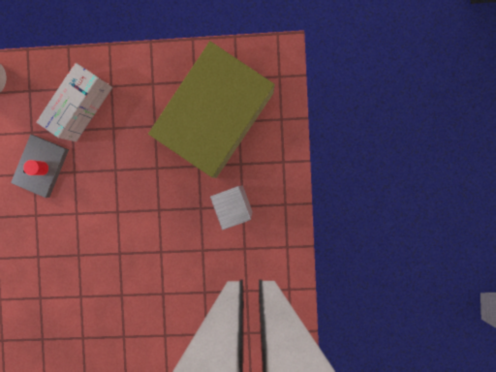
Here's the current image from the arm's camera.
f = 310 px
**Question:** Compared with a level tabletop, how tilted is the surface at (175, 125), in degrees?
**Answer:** 0

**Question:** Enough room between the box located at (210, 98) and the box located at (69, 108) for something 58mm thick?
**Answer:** yes

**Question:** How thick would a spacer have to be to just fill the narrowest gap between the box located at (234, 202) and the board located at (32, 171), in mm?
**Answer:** 208

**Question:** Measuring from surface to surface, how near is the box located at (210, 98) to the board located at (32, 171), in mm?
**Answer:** 120

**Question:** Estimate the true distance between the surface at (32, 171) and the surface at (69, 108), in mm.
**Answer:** 93

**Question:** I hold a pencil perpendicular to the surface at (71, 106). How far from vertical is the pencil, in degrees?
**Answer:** 1

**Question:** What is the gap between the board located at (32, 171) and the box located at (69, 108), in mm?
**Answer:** 14

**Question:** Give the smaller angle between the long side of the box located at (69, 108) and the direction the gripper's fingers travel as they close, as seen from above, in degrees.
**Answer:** 54

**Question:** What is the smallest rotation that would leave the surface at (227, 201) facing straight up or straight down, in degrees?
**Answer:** 0

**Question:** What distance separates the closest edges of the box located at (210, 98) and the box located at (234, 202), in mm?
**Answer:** 21

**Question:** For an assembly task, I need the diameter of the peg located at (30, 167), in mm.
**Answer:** 19

